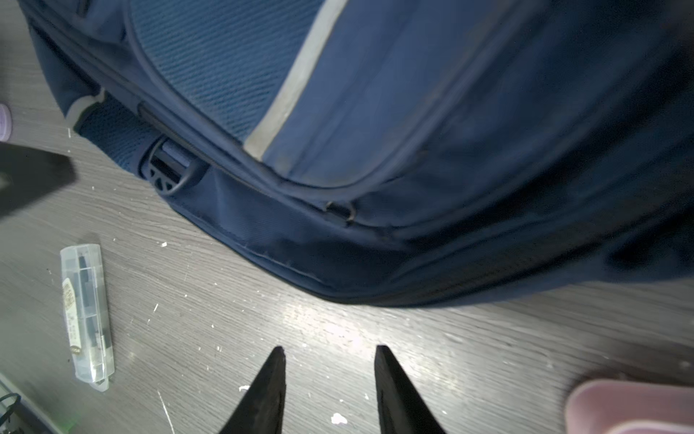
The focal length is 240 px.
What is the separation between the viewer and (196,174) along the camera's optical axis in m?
0.15

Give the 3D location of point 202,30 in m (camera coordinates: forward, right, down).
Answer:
(0.096, -0.051, -0.070)

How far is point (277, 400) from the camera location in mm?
78

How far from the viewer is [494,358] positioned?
0.13m

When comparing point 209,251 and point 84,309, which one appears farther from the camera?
point 84,309

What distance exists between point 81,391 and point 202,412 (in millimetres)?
196

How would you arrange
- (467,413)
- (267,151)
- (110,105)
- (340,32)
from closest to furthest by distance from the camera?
1. (340,32)
2. (267,151)
3. (467,413)
4. (110,105)

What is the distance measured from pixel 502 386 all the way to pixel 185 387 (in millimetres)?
244

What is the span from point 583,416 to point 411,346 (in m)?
0.08

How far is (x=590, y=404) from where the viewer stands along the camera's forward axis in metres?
0.11

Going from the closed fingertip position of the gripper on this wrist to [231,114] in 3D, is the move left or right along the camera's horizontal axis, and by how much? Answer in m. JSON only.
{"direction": "left", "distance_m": 0.040}

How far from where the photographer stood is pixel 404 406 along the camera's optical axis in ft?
0.21

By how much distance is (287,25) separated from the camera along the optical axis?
0.08m

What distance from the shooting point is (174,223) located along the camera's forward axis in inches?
8.30

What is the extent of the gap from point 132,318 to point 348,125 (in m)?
0.28

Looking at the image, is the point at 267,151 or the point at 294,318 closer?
the point at 267,151

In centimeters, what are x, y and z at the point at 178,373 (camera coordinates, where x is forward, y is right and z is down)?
(21.9, -13.9, 13.0)

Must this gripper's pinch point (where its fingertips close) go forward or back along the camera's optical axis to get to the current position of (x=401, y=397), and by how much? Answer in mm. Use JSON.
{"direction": "back", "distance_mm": 27}

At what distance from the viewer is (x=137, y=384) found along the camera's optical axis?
24.1 centimetres

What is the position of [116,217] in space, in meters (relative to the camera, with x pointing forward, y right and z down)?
(0.240, -0.213, -0.002)

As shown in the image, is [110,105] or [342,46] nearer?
[342,46]

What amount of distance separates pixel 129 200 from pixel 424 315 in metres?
0.27

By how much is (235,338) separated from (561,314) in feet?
0.68

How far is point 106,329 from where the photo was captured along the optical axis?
0.813 ft

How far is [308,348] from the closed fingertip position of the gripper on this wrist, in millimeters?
83

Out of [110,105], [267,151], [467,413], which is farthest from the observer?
[110,105]

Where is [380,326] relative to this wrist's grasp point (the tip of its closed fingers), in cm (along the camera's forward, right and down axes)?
(5.5, 3.1, 1.2)
